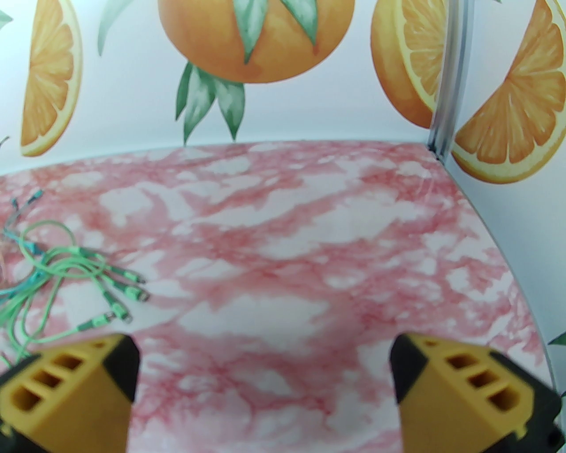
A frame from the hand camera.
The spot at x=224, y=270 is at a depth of 24.9 centimeters.
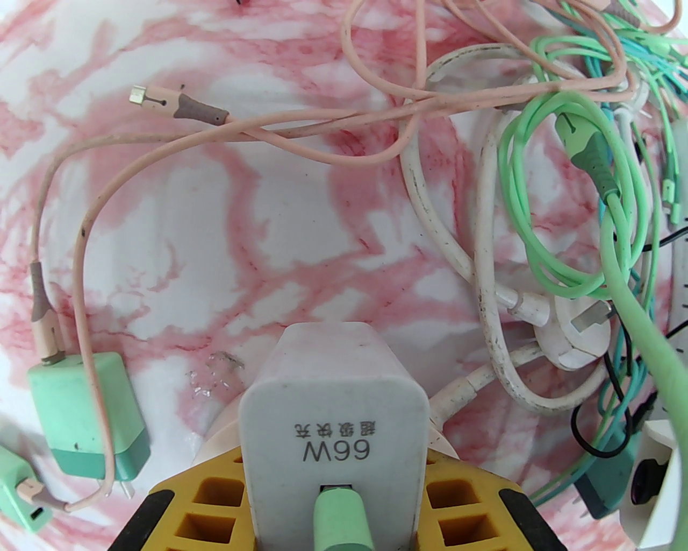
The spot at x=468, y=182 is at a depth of 13.0 centimeters.
